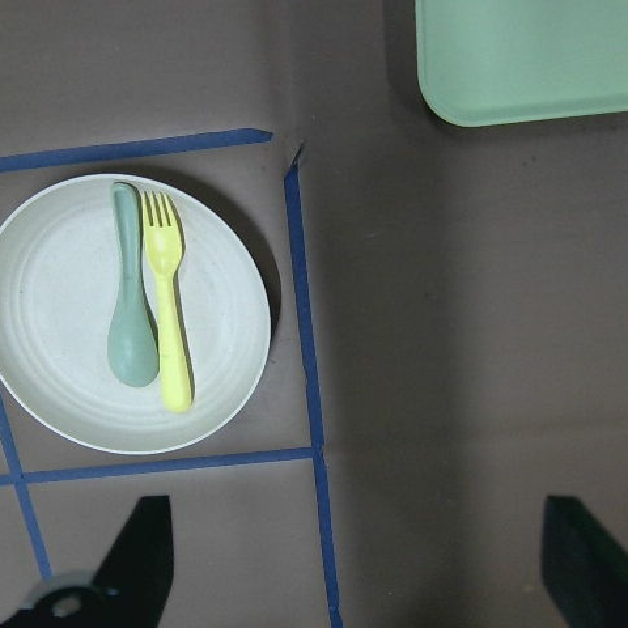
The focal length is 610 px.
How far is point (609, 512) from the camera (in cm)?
48.6
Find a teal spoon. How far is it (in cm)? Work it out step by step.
Position in the image: (131, 346)
Edges: (132, 187), (132, 386)
Span in pixels = 386 - 187 = 199 px
Real span: about 14.4 cm
Depth = focal length * real span / span in pixels = 610 * 14.4 / 199 = 44.1 cm
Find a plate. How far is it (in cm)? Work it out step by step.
Position in the image: (47, 288)
Edges: (17, 208), (228, 419)
Span in pixels = sqrt((228 - 17)^2 + (419 - 208)^2) = 298 px
Real span: about 20.0 cm
Depth = focal length * real span / span in pixels = 610 * 20.0 / 298 = 40.9 cm
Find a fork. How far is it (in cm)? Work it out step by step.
Position in the image: (161, 225)
Edges: (158, 192), (182, 411)
Span in pixels = sqrt((182 - 158)^2 + (411 - 192)^2) = 220 px
Real span: about 15.8 cm
Depth = focal length * real span / span in pixels = 610 * 15.8 / 220 = 43.8 cm
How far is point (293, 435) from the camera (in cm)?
47.0
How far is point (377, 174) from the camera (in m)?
0.405
